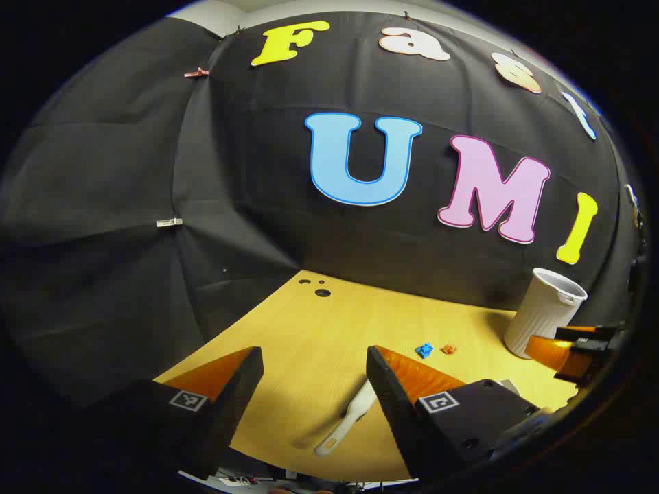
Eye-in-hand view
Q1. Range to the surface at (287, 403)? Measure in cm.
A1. 29.0 cm, roughly.

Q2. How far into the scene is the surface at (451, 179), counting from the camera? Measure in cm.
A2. Somewhere near 52.0 cm.

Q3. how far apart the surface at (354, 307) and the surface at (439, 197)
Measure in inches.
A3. Best guess: 17.4 in.

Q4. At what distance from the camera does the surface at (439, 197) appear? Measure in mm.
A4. About 554 mm.

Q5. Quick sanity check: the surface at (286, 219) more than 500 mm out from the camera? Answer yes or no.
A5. yes

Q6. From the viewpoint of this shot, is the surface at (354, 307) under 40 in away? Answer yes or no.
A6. yes

